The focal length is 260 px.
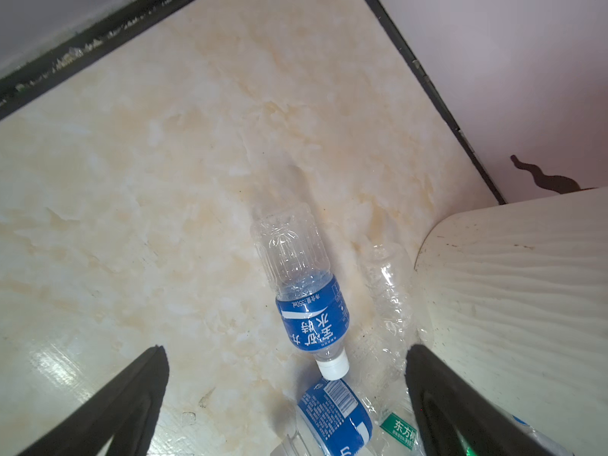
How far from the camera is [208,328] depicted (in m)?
0.249

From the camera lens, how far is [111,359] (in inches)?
8.50

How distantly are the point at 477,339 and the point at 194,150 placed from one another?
0.333 metres

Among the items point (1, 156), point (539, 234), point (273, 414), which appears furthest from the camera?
point (273, 414)

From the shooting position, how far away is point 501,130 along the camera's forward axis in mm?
394

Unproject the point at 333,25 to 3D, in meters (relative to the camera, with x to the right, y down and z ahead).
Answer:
(0.037, -0.243, 0.321)

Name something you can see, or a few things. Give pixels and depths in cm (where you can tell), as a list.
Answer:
- crushed clear bottle (389, 284)
- blue-label bottle (303, 291): 23.0 cm

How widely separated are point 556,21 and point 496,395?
14.71 inches

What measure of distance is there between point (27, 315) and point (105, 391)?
0.698 ft

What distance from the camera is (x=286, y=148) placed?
28.9 centimetres

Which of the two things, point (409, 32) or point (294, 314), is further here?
point (409, 32)

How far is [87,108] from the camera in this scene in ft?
0.697

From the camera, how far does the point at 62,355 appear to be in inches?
7.95

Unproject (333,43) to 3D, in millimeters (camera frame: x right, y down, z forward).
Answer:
(36, -219, 319)

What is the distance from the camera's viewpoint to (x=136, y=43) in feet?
0.754

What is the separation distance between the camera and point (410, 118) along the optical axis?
0.364 meters

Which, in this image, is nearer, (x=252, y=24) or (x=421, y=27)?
(x=252, y=24)

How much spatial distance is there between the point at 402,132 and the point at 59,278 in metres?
0.409
